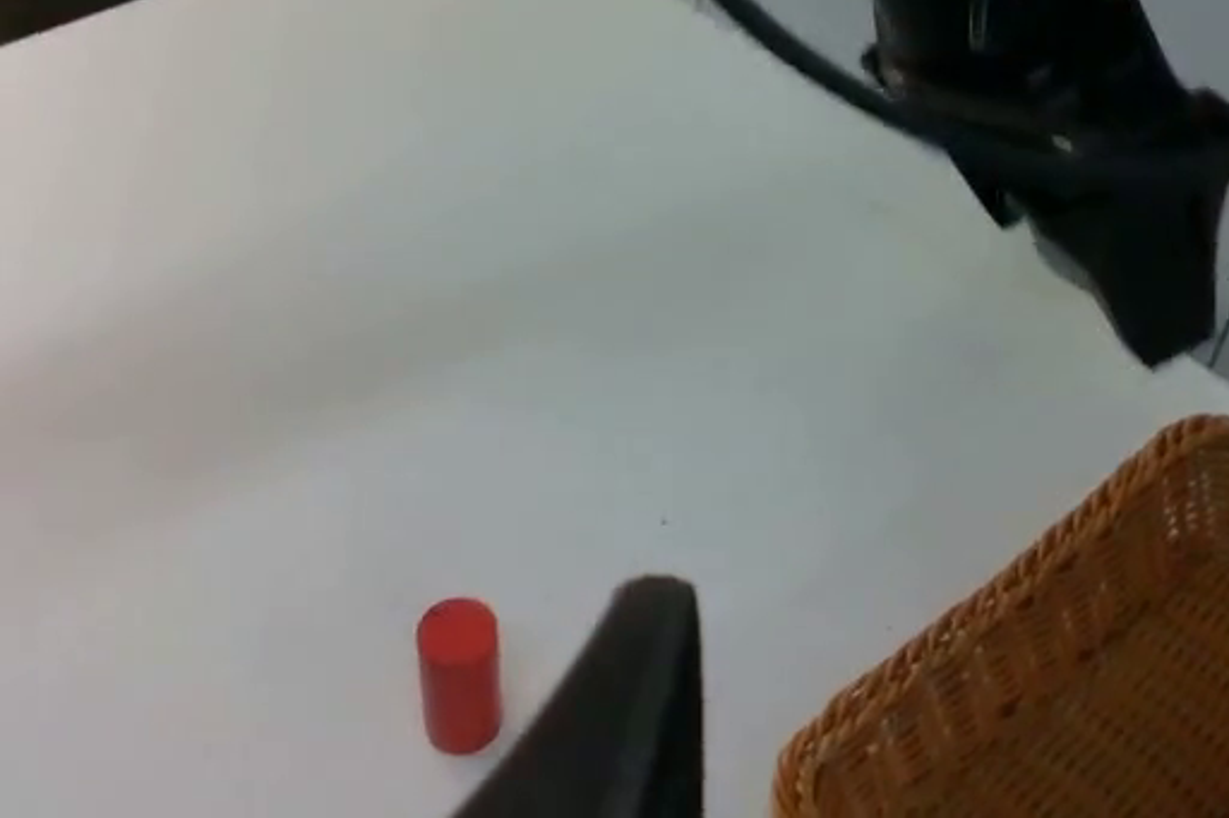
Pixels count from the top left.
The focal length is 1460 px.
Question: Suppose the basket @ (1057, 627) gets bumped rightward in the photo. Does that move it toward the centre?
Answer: no

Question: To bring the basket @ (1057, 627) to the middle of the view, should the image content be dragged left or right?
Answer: left

